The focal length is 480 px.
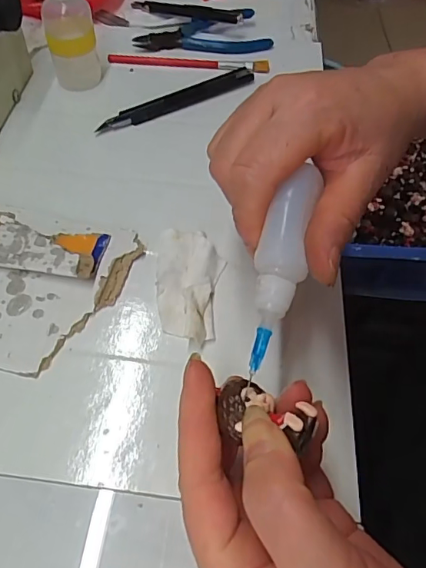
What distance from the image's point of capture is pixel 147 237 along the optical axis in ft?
1.023

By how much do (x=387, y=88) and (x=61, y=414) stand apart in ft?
0.747

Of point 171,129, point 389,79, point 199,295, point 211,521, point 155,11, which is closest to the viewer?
point 211,521

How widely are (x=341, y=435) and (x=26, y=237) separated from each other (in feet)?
0.698

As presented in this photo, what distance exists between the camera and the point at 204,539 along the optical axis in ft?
0.613

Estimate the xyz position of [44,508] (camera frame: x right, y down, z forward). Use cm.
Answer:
(-7.8, 10.2, 23.6)

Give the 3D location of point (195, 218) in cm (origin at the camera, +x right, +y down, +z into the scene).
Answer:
(-1.2, -4.5, 32.1)

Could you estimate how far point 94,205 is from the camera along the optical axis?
12.71 inches

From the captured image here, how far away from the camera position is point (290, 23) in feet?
1.535

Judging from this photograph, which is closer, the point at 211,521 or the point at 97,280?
the point at 211,521

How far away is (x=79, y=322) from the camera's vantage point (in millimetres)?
278

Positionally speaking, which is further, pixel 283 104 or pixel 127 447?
pixel 127 447

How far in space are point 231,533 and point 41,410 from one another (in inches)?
4.70

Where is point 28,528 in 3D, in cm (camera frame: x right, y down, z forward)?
(-8.4, 10.8, 23.2)

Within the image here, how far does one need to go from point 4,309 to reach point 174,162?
0.515 feet

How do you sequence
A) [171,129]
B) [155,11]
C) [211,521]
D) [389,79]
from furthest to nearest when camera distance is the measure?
[155,11]
[171,129]
[389,79]
[211,521]

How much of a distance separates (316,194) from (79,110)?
24.6 centimetres

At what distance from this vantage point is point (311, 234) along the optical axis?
20.5 centimetres

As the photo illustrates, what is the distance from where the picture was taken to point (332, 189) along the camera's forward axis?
21.2 cm

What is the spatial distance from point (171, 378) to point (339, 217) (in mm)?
126

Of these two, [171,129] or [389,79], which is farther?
[171,129]

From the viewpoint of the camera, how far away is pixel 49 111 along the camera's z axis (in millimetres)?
375

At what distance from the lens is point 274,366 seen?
0.901 ft
